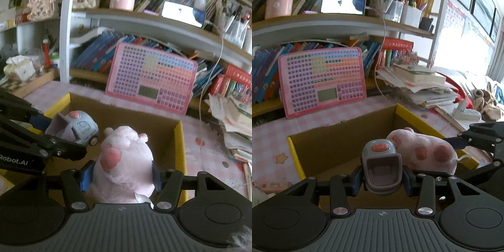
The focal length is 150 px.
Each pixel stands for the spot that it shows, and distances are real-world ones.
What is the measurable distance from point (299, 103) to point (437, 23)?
0.76 metres

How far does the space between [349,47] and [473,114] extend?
2.012 ft

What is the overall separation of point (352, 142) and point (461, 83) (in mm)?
1393

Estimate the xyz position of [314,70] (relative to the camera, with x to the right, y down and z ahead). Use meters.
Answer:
(-0.218, -0.193, 0.440)

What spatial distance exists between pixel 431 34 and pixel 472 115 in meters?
0.47

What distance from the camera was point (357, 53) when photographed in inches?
20.51

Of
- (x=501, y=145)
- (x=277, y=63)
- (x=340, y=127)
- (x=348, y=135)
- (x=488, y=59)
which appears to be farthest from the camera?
(x=488, y=59)

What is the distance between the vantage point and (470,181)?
105mm

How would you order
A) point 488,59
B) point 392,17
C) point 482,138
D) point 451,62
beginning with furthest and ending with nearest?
point 488,59 > point 451,62 > point 392,17 > point 482,138

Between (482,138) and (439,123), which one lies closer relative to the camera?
(482,138)

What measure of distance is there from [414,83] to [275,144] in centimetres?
52.1

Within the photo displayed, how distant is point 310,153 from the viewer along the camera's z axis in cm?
23.9

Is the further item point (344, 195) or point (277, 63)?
point (277, 63)

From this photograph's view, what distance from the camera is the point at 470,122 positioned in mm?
549

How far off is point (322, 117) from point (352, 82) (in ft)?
0.60

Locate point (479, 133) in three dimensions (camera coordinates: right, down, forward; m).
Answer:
(0.134, 0.009, 0.158)

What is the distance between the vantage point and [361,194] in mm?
260

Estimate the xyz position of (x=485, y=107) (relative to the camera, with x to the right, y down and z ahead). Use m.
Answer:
(1.256, -0.238, 1.362)

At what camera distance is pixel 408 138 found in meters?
0.18

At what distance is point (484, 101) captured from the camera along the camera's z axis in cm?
137.6

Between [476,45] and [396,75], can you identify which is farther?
[476,45]

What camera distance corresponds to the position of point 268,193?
0.21m

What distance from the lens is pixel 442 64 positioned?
49.78 inches
